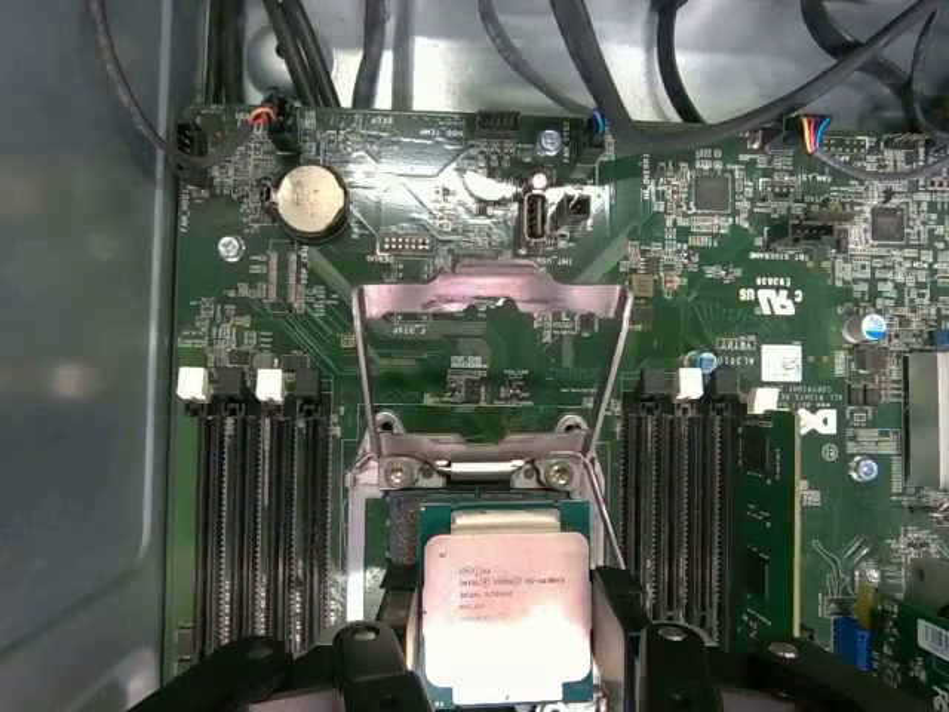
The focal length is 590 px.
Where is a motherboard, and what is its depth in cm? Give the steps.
Pixel: (733, 325)
Endpoints: (557, 639), (567, 118)
Size in pixels = sqrt((567 - 557)**2 + (639 - 118)**2) = 521 px
Physical size ~ 15.1 cm
Distance = focal length * physical size / size in pixels = 590 * 15.1 / 521 = 17.1 cm
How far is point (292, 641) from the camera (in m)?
0.170
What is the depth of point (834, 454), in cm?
18.4
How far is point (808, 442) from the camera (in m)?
0.183
